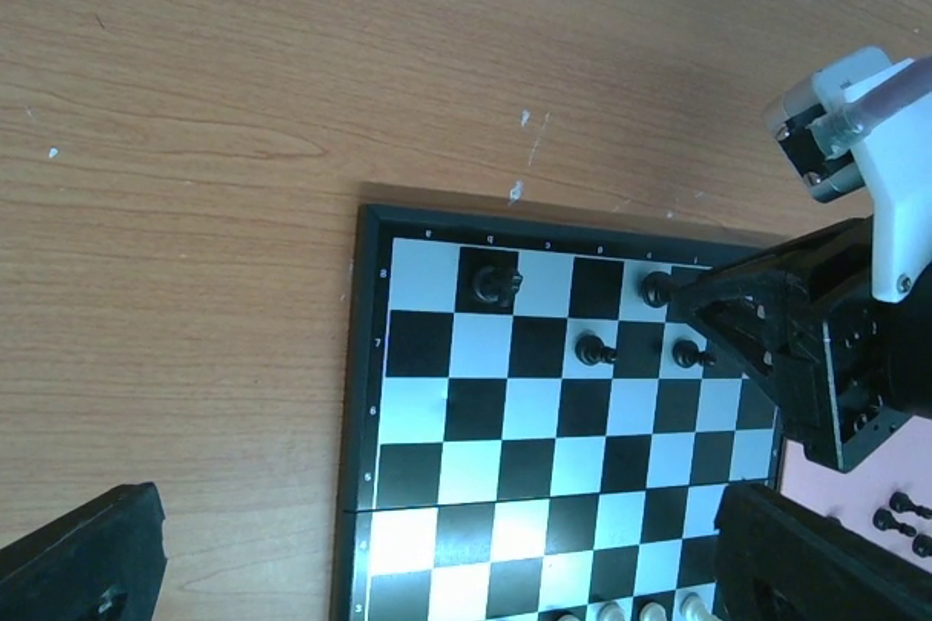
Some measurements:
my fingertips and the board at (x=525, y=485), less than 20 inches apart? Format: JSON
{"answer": true}
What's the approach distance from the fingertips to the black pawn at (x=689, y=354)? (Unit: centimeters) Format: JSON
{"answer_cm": 21.7}
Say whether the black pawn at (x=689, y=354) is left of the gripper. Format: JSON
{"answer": false}
